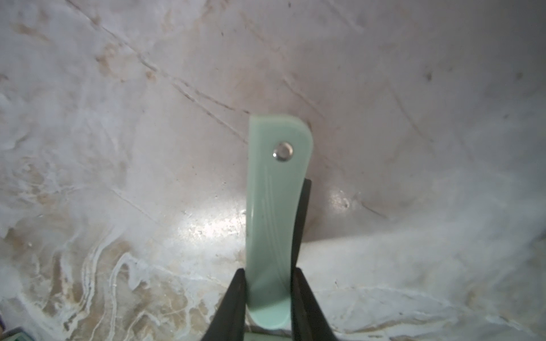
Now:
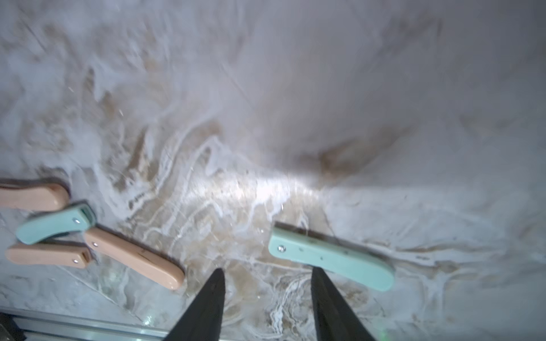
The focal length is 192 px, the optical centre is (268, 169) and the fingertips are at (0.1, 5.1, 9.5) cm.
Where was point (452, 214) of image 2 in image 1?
[389, 291]
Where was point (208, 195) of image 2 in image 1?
[139, 307]
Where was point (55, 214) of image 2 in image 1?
out of view
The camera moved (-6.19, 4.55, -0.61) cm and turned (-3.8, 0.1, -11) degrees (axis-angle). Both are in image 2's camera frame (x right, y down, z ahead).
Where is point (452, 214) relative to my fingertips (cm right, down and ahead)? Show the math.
Match in image 1: (389, 291)
Lens distortion: small
Without the rotation = (389, 291) rotated by (3.8, -0.1, 11) degrees = (360, 293)
Shift in x = 360 - 452 = -92 px
Pixels from centre = 360 - 268 = 92 px
Depth = (focal length × move right - pixels from centre × move ahead) / shift = (192 × (-6.19) - 92 × (-0.61)) / (-92) = (-1188.48 - (-56.12)) / (-92) = -1132.36 / (-92) = 12.3 cm
Right of the camera ≈ 11.8 cm
Down from the camera ≈ 2.7 cm
From the fingertips = (right, down, depth) - fingertips = (11.8, 2.7, 12.3) - (0.1, 5.1, 9.5) = (11.7, -2.4, 2.8) cm
Between the fingers? no
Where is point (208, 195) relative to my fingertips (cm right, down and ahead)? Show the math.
Match in image 1: (139, 307)
Lens distortion: small
Without the rotation = (139, 307) rotated by (3.8, -0.1, 11) degrees = (122, 263)
Shift in x = 122 - 208 = -86 px
Pixels from centre = 122 - 268 = -146 px
Depth = (focal length × move right - pixels from centre × move ahead) / shift = (192 × (-6.19) - (-146) × (-0.61)) / (-86) = (-1188.48 - 89.06) / (-86) = -1277.54 / (-86) = 14.9 cm
Right of the camera = (x - centre x) × depth / focal length = (208 - 268) × 14.9 / 192 = -4.7 cm
Down from the camera = (y - centre y) × depth / focal length = (195 - 169) × 14.9 / 192 = 2.0 cm
From the fingertips = (right, down, depth) - fingertips = (-4.7, 2.0, 14.9) - (0.1, 5.1, 9.5) = (-4.8, -3.1, 5.4) cm
Between the fingers? no
